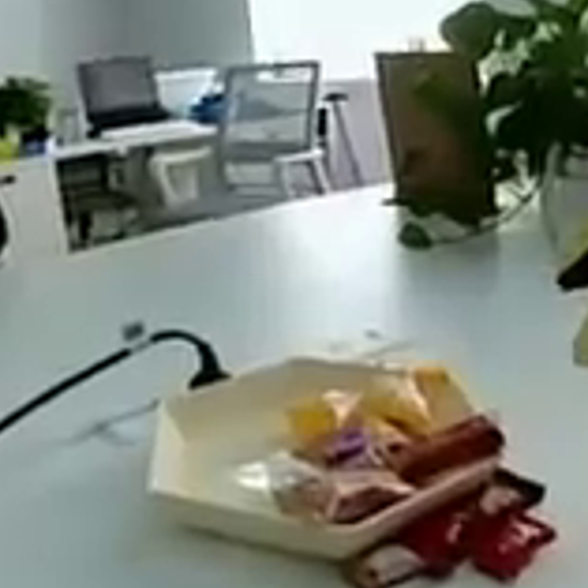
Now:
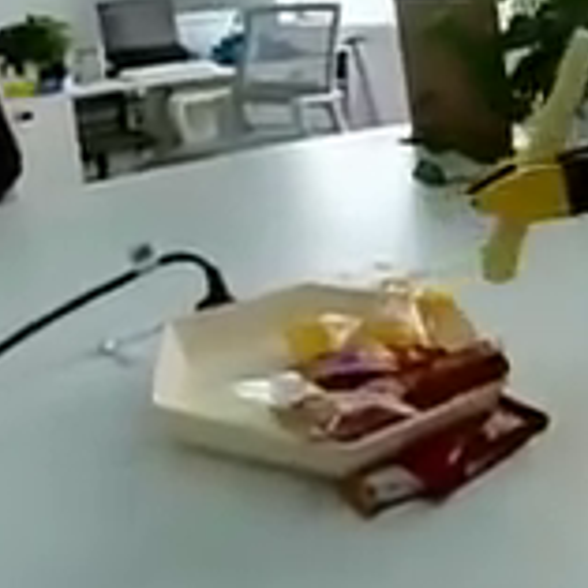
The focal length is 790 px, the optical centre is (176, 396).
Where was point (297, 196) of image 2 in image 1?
[284, 264]
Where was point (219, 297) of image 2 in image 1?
[212, 374]
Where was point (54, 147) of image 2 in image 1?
[38, 210]
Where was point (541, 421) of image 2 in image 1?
[537, 493]
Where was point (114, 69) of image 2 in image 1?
[94, 130]
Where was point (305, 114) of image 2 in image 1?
[286, 173]
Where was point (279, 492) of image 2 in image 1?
[279, 574]
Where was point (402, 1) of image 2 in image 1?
[383, 62]
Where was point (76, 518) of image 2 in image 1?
out of view
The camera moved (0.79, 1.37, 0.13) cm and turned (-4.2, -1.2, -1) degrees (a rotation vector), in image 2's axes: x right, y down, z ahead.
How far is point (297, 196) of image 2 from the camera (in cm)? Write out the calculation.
Same point in image 1: (284, 264)
Lens distortion: too large to triangulate
Depth by eye ≈ 92.2 cm
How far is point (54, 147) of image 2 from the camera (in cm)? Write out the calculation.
Same point in image 1: (38, 210)
Lens distortion: too large to triangulate
Depth by eye ≈ 272.5 cm
